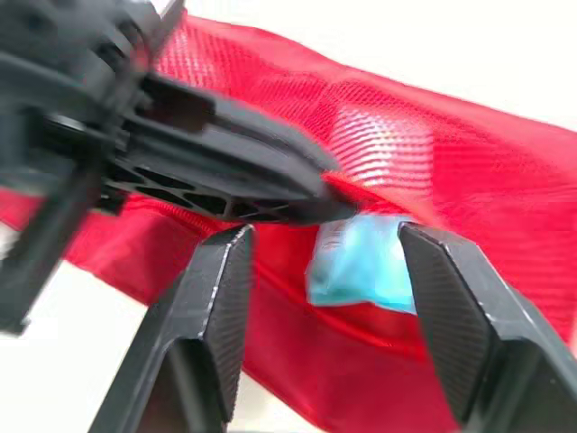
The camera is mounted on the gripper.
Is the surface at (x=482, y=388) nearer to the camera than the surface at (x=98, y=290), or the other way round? the surface at (x=482, y=388)
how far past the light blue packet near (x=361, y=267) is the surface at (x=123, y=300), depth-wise 0.031 m
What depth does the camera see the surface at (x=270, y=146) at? 0.103 m
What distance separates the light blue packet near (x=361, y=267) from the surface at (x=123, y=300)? 0.108 m
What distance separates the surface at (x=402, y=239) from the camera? 0.104 m
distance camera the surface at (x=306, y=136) 0.111 m
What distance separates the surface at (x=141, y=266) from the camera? 0.163 m
